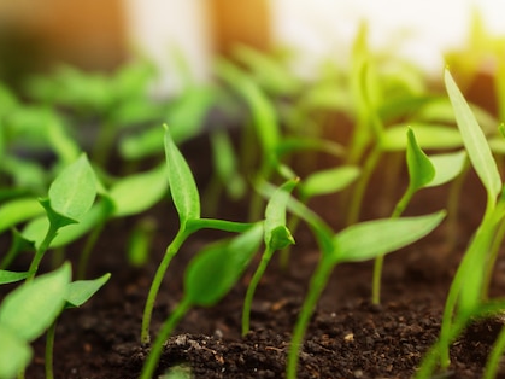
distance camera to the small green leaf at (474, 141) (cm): 25.3
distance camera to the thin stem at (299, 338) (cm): 24.8
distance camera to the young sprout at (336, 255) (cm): 23.2
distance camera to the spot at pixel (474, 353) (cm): 27.2
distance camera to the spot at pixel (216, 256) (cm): 22.2
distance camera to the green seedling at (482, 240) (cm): 23.5
